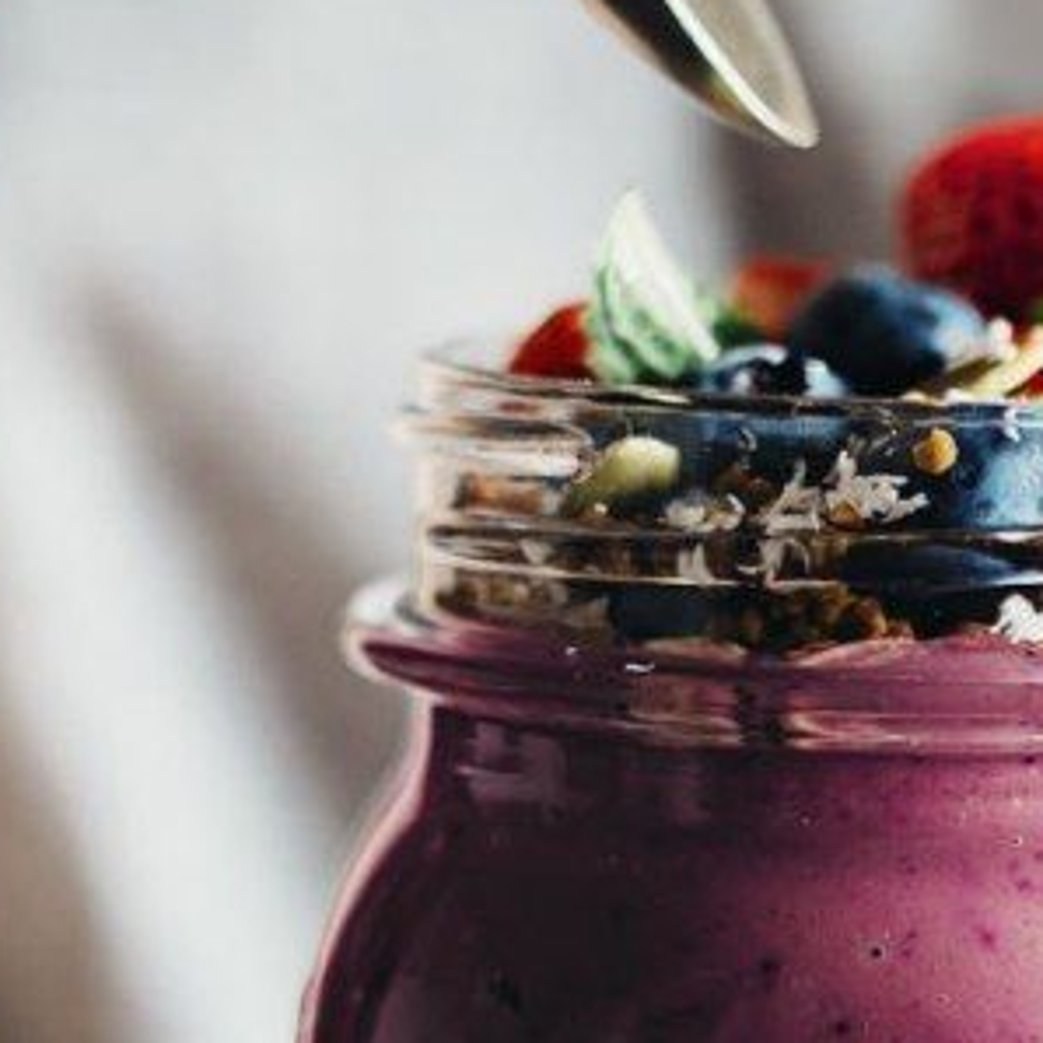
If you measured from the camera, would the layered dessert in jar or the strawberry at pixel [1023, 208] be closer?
layered dessert in jar
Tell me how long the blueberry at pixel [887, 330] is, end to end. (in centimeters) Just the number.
1.3
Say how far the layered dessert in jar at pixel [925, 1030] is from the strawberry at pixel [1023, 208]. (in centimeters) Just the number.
7.7
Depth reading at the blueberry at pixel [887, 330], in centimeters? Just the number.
31.2
